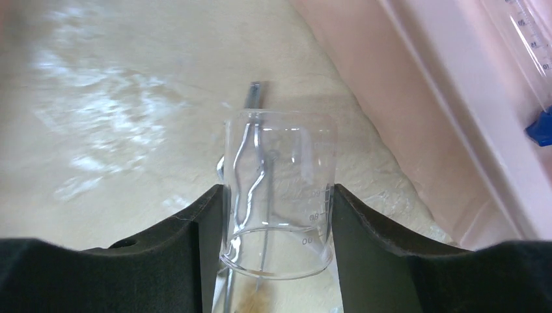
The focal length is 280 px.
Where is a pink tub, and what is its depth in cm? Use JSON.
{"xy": [416, 98], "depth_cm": 22.4}
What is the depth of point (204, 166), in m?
0.21
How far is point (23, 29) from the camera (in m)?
0.18
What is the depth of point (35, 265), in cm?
3.6
